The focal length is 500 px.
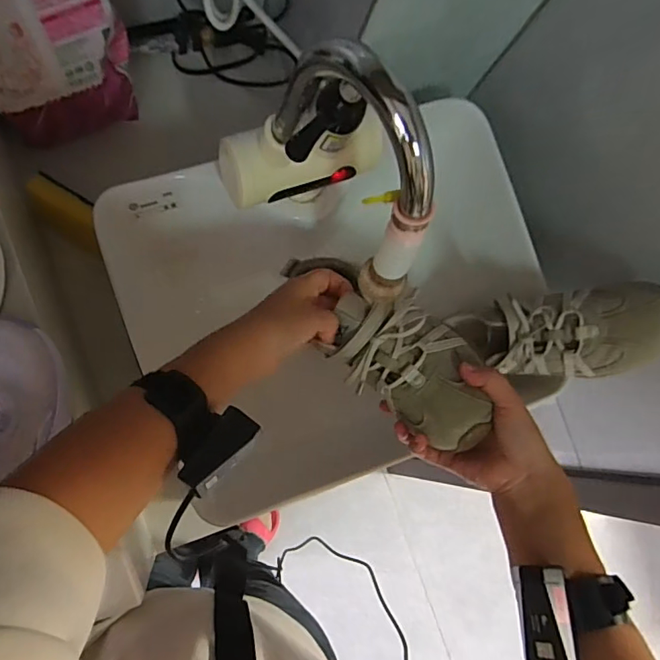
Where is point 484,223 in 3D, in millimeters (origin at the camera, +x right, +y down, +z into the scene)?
(186, -122, 693)

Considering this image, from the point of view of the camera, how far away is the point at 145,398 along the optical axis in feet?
1.12

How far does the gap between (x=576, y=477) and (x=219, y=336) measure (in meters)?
0.62

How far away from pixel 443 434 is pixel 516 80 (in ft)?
1.55

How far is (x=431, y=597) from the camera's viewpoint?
4.595 ft

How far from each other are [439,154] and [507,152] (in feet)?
0.30

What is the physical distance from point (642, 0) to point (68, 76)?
1.916 feet

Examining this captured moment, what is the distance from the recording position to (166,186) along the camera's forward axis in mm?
570

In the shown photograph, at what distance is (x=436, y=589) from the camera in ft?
4.61

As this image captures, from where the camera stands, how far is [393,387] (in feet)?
1.55

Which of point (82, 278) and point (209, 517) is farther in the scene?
point (82, 278)

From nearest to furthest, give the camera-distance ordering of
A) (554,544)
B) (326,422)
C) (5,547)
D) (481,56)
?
(5,547) < (554,544) < (481,56) < (326,422)

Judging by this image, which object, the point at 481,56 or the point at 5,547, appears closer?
the point at 5,547

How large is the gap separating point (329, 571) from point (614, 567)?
0.97m

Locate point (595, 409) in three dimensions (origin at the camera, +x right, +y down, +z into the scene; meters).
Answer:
(0.340, 0.113, 0.702)

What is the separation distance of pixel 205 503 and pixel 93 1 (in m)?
0.55

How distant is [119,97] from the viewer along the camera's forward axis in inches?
25.16

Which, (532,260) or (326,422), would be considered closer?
(532,260)

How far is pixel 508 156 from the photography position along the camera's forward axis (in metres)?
0.73

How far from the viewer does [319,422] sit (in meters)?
0.79

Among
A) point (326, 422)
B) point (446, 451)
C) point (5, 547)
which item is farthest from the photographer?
point (326, 422)

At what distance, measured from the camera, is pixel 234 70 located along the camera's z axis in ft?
2.46

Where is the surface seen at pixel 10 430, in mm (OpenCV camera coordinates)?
(-245, 77, 346)
